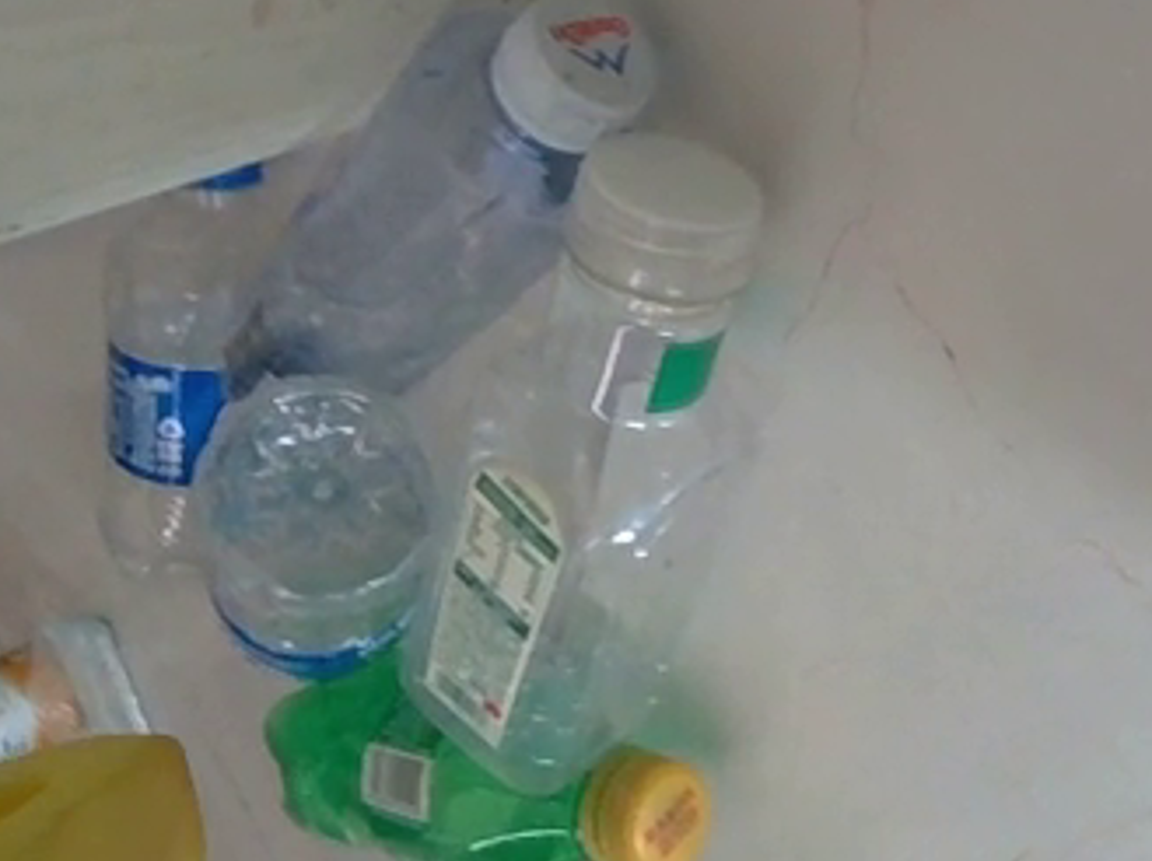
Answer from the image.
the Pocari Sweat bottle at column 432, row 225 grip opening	56 mm
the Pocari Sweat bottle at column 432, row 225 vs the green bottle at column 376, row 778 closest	the Pocari Sweat bottle
